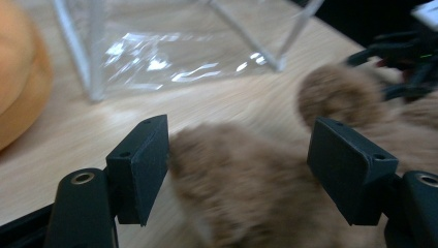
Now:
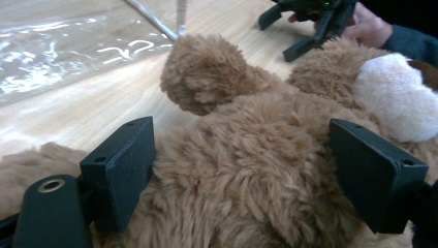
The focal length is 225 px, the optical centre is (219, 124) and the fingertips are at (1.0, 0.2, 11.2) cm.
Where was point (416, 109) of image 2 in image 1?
out of view
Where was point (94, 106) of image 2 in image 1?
[209, 108]
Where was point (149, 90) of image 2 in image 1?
[252, 103]
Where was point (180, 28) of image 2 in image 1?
[282, 56]
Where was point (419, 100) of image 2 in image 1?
out of view
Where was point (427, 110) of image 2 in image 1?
out of view
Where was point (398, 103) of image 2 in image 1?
out of view
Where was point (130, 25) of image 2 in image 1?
[235, 46]
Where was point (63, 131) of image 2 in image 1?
[186, 123]
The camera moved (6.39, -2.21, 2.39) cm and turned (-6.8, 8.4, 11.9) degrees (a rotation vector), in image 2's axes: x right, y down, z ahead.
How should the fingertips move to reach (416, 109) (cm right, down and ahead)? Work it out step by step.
Match in image 1: out of view, so can't triangulate
Depth ≈ 10.0 cm
Right of the camera ≈ 8.9 cm
Down from the camera ≈ -0.7 cm
Offset = (right, down, depth) - fingertips = (8.9, -0.7, 10.0) - (1.0, 0.2, 11.2) = (7.9, -0.9, -1.2) cm
Is that point where the fingertips would close? no
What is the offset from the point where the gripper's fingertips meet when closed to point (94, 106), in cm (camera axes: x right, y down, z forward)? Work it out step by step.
Match in image 1: (209, 108)
Lens distortion: small
Corrected for the turn = (209, 108) rotated by (6.8, -8.4, -11.9) degrees = (169, 86)
Shift in x = 169 - 94 = 75 px
Pixels from centre = 169 - 219 = -50 px
Depth = (focal length × move right - pixels from centre × move ahead) / shift = (225 × 6.39 - (-50) × 2.39) / 75 = (1437.75 - (-119.5)) / 75 = 1557.25 / 75 = 20.8 cm
Right of the camera = (x - centre x) × depth / focal length = (94 - 219) × 20.8 / 225 = -11.6 cm
Down from the camera = (y - centre y) × depth / focal length = (106 - 124) × 20.8 / 225 = -1.7 cm
Offset = (right, down, depth) - fingertips = (-11.6, -1.7, 20.8) - (1.0, 0.2, 11.2) = (-12.6, -1.9, 9.6) cm
Is that point where the fingertips would close? no
